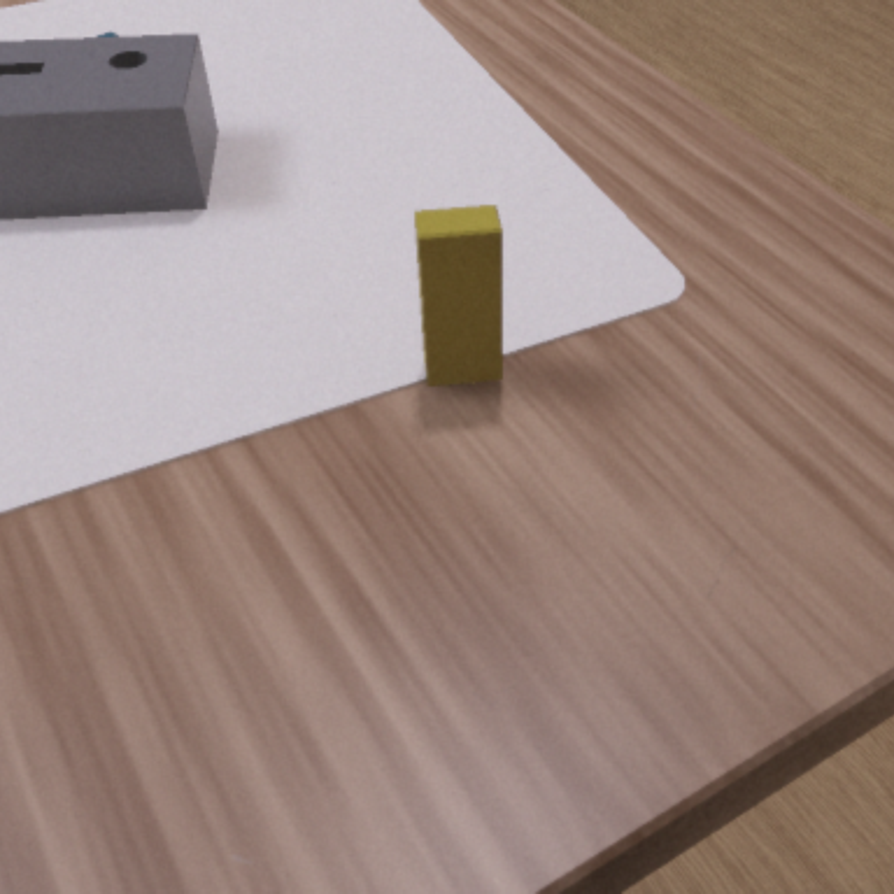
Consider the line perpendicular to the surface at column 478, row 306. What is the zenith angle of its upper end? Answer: 90 deg.
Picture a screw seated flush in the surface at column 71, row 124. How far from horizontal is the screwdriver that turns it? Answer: 2 deg.
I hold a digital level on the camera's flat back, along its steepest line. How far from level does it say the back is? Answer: 44 deg.
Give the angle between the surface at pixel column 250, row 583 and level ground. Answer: 0 deg.
